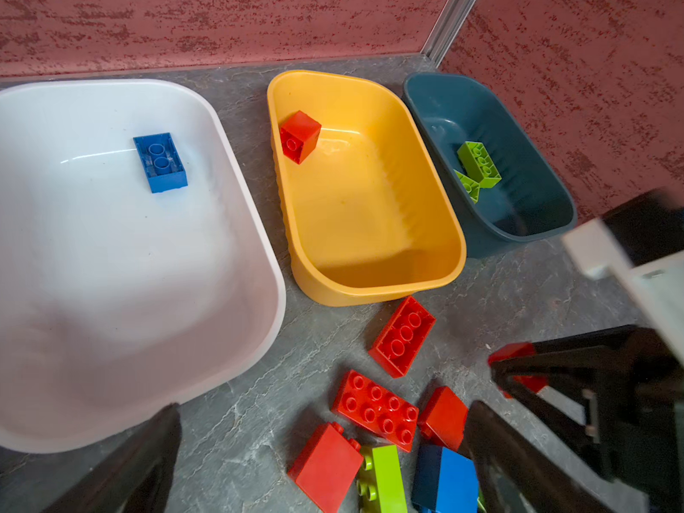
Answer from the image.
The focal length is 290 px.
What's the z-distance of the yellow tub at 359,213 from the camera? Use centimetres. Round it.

33 centimetres.

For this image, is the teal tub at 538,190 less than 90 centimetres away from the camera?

Yes.

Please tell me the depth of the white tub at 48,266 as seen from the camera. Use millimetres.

205 millimetres.

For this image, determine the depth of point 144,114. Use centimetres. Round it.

25 centimetres.

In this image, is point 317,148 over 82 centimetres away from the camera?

No.

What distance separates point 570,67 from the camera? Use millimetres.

463 millimetres.

